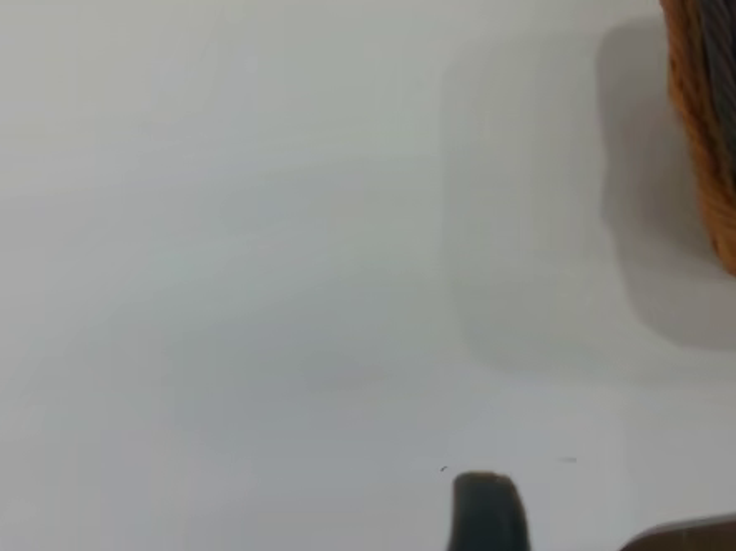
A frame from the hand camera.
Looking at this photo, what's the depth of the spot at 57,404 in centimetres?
49.5 centimeters
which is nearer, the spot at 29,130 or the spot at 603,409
the spot at 603,409
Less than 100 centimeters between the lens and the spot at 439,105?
yes
